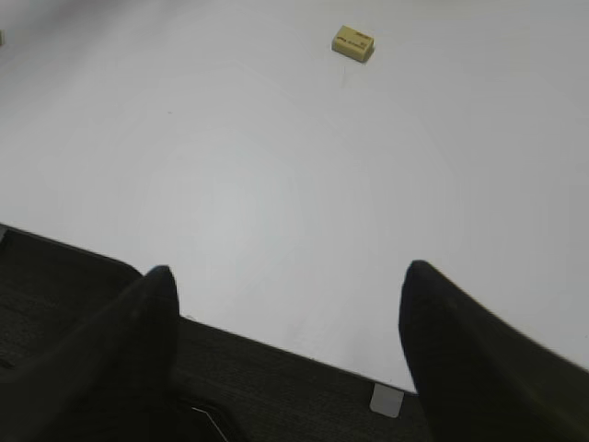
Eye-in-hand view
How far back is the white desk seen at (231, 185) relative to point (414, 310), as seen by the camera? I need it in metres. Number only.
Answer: 0.239
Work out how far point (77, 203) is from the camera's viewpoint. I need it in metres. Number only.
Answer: 0.343
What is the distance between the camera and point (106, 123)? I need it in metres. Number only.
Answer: 0.372
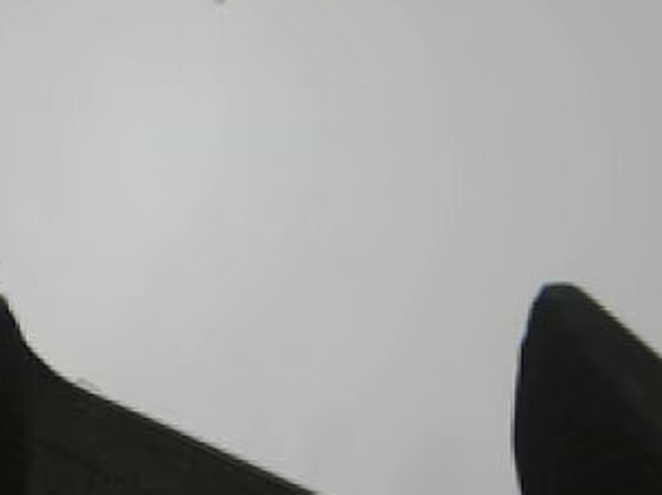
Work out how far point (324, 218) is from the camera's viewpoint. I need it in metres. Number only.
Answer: 0.337
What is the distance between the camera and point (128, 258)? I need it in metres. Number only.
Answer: 0.329
